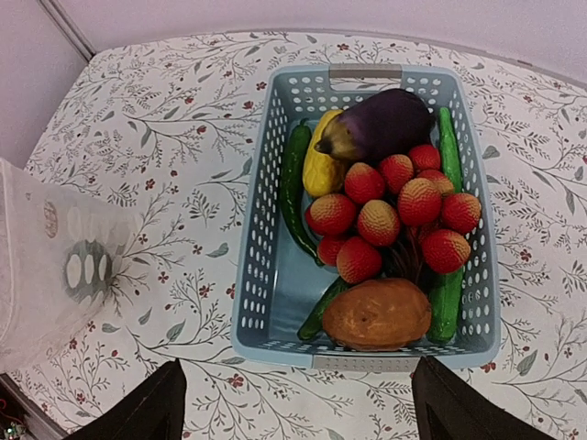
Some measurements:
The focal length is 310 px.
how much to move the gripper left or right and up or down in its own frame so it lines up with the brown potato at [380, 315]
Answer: Move 6.2 cm to the right and 7.0 cm down.
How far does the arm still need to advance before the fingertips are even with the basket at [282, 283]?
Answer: Roughly 19.6 cm.
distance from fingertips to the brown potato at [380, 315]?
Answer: That's about 13.9 cm.
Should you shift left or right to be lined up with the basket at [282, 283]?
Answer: For the basket at [282, 283], it's left.
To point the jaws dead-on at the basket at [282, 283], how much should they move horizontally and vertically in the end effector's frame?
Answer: Aligning the claw with the basket at [282, 283] in the end effector's frame takes 1.4 cm to the left and 10.9 cm down.
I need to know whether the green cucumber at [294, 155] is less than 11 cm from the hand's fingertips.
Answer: No
